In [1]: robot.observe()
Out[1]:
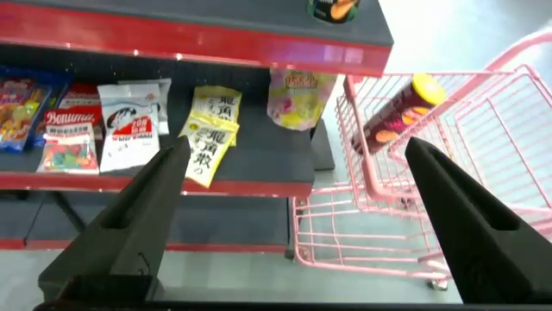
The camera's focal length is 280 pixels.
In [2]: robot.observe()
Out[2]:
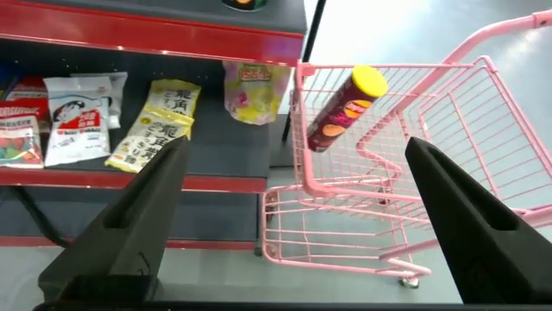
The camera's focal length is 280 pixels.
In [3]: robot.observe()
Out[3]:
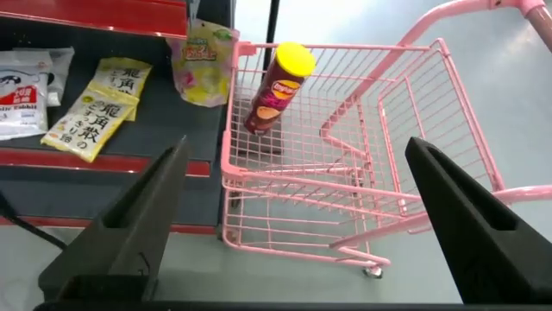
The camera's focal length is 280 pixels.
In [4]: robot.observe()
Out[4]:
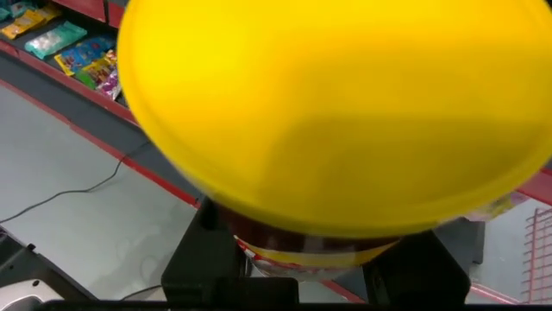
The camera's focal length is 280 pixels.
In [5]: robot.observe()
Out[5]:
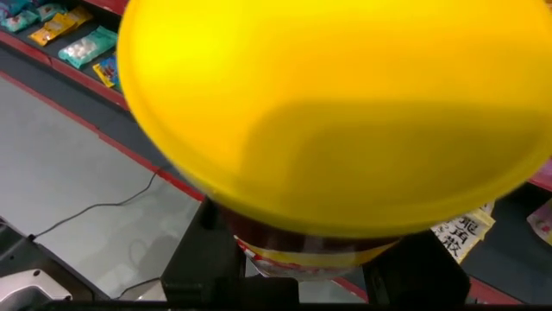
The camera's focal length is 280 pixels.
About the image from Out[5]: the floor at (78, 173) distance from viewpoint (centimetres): 136
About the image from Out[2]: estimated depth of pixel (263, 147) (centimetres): 75
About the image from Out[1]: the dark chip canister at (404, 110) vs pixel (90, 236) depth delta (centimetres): 46
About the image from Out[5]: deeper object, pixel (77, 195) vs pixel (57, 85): pixel (57, 85)
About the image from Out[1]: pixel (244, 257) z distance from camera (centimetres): 110
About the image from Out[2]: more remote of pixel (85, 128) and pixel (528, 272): pixel (85, 128)
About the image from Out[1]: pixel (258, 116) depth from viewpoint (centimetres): 80
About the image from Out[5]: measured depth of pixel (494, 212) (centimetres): 72
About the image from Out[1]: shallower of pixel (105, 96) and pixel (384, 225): pixel (105, 96)
